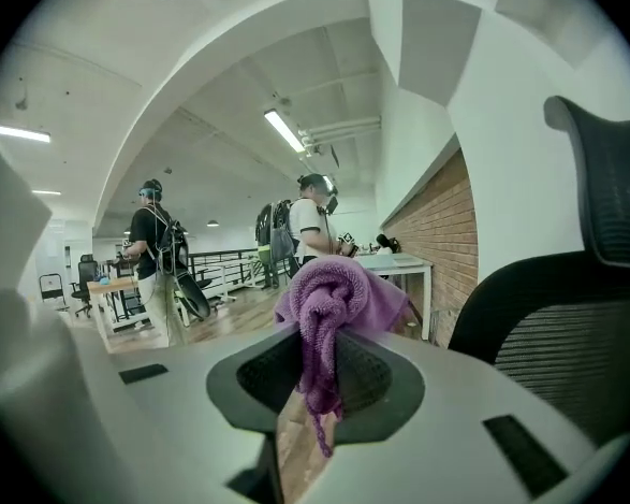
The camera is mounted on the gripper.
Where in the image do you see a brick wall, and how far from the camera (in cm)?
Answer:
(442, 244), 108 cm
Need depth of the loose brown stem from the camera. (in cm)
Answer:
no loose brown stem in this image
